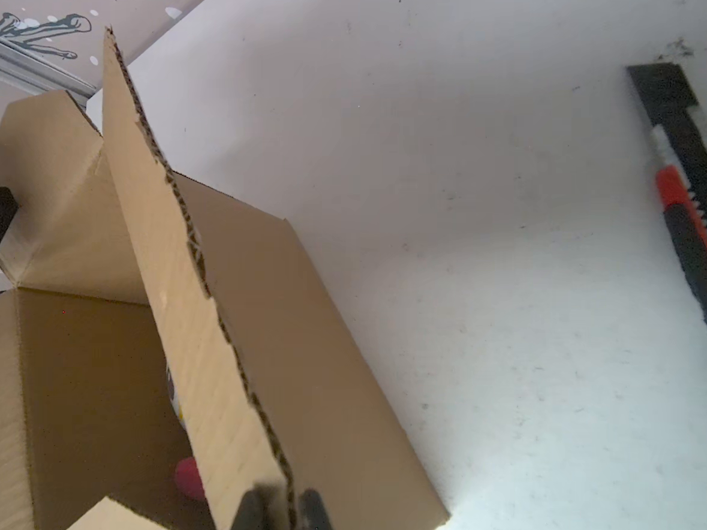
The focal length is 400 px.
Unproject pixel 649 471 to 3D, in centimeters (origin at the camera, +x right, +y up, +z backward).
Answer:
(12.9, -8.7, -20.5)

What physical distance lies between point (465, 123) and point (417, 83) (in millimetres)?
49

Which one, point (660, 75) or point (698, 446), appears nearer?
point (698, 446)

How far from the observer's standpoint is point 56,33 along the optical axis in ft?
1.773

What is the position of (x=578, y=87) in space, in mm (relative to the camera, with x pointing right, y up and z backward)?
(117, 88, -245)

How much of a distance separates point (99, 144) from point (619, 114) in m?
0.275

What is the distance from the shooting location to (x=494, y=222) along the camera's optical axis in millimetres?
256

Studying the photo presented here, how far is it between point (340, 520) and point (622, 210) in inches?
7.60

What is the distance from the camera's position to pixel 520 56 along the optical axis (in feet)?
0.865

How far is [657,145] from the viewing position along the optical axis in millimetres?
222

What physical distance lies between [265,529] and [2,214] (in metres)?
0.249

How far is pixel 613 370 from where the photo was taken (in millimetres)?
217

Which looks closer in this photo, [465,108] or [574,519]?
[574,519]

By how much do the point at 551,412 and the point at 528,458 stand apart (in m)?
0.026

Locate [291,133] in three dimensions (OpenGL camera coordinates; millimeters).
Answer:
(-57, 108, -354)

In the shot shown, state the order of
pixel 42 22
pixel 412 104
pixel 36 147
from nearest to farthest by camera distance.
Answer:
pixel 36 147 → pixel 412 104 → pixel 42 22

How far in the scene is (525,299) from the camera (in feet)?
0.791

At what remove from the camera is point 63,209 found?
218mm

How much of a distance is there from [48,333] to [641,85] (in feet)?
1.181

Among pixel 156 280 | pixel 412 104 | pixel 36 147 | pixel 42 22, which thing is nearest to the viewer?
pixel 156 280

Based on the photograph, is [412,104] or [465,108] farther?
[412,104]

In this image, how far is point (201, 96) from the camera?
43.7 centimetres

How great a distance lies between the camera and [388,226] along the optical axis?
11.46 inches
